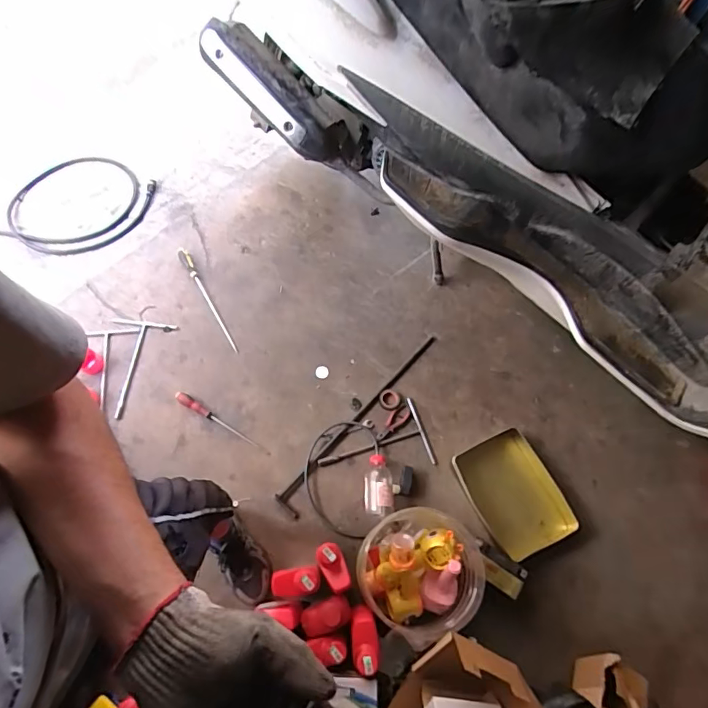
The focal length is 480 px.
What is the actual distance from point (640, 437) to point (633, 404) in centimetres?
9.7

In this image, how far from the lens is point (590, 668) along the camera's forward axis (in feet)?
3.596

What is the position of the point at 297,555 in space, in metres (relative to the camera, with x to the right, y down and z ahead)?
(-0.151, 0.533, 1.246)

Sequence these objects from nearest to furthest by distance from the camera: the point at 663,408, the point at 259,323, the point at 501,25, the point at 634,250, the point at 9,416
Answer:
the point at 9,416, the point at 501,25, the point at 634,250, the point at 663,408, the point at 259,323

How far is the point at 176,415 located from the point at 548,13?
1212 millimetres

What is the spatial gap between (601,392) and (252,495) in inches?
40.58

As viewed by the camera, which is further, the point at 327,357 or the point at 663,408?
the point at 327,357

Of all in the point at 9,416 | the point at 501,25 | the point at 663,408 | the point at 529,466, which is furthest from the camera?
the point at 529,466

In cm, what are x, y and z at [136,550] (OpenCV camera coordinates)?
(-15.4, 13.9, 32.7)

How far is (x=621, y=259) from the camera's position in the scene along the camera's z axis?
108.8cm

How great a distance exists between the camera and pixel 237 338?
1467 millimetres

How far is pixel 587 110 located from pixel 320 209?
0.895 meters

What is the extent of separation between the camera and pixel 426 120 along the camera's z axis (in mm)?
982

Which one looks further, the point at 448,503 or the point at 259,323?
the point at 259,323

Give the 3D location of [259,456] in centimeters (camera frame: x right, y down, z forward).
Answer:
(-26.4, 28.6, 131.8)

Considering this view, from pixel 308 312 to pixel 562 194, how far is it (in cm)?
76.3

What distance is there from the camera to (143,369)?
1.407 meters

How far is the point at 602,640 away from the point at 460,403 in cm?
69.0

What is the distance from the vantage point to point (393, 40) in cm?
88.8

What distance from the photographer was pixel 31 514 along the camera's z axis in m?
0.324

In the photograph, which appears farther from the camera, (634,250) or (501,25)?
(634,250)

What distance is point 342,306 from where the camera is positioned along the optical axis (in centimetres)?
151.8

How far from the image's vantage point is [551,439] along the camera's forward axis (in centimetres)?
146.0
